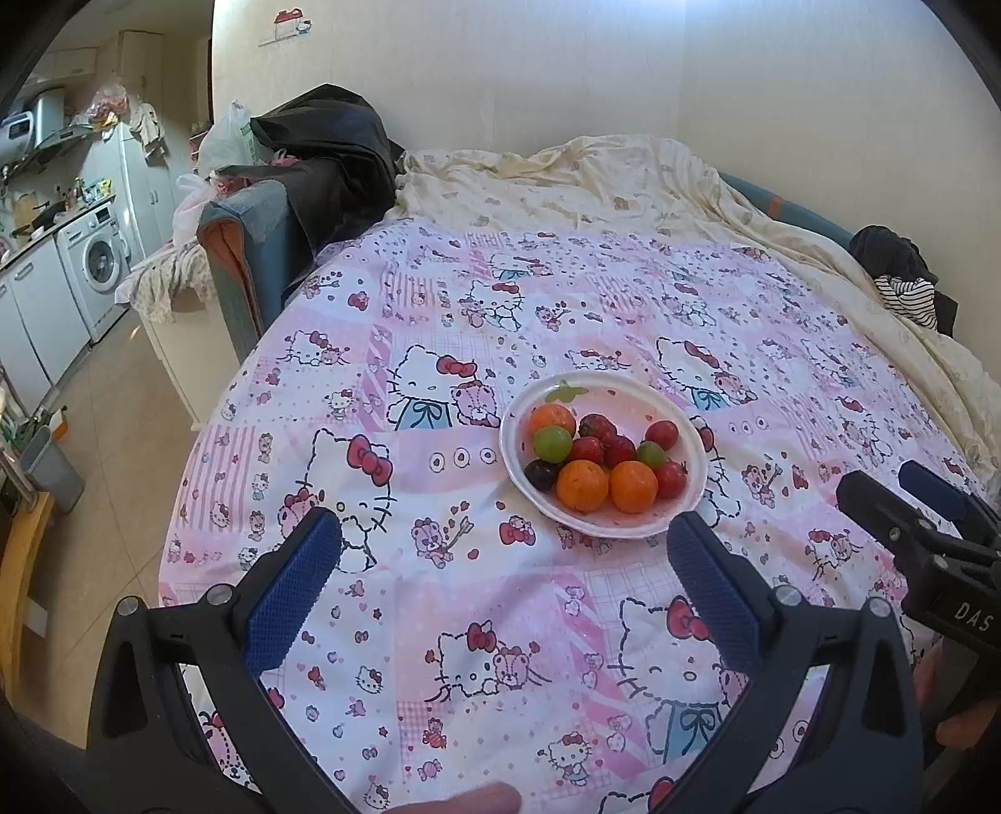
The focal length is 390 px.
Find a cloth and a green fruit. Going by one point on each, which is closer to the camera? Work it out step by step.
Cloth: at (477, 640), depth ~ 21.2 cm
Green fruit: at (550, 442), depth ~ 31.7 cm
Depths: 21.2 < 31.7
Closer to the camera: cloth
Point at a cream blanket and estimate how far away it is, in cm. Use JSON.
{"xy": [610, 182], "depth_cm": 117.9}
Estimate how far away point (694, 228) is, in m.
0.980
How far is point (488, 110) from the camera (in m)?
1.212
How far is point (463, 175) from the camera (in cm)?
118.0
